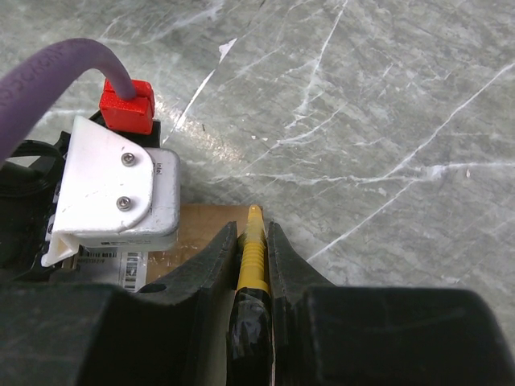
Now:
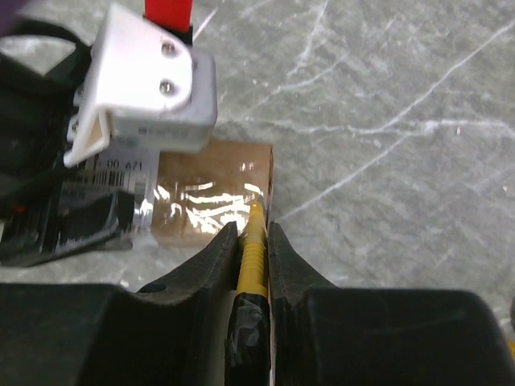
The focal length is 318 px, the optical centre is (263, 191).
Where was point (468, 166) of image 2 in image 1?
[482, 209]
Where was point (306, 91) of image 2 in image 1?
[305, 143]
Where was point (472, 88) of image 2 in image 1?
[479, 129]
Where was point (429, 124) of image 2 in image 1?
[436, 168]
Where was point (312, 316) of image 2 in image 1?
on the gripper
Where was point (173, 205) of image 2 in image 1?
hidden
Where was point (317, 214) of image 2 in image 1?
[324, 266]
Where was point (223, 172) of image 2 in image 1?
hidden
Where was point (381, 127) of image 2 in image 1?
[385, 175]
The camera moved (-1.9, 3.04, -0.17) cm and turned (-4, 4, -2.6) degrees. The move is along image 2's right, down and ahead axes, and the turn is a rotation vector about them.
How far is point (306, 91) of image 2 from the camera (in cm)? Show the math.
Match in image 1: (305, 143)
Lens distortion: small
Corrected for the turn = (305, 143) rotated by (4, -4, 2.6) degrees = (286, 122)
Shift in y = 122 - 91 = 31 px
Pixels from centre = 122 - 191 = -69 px
Depth = (focal length * move down - pixels from centre * move ahead) / shift = (318 * 3.04 - (-69) * (-0.17)) / 31 = (966.72 - 11.73) / 31 = 954.99 / 31 = 30.8 cm
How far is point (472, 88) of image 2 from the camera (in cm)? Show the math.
Match in image 1: (479, 129)
Lens distortion: small
Corrected for the turn = (479, 129) rotated by (4, -4, 2.6) degrees = (454, 118)
Shift in y = 118 - 88 = 30 px
Pixels from centre = 118 - 191 = -73 px
Depth = (focal length * move down - pixels from centre * move ahead) / shift = (318 * 3.04 - (-73) * (-0.17)) / 30 = (966.72 - 12.41) / 30 = 954.31 / 30 = 31.8 cm
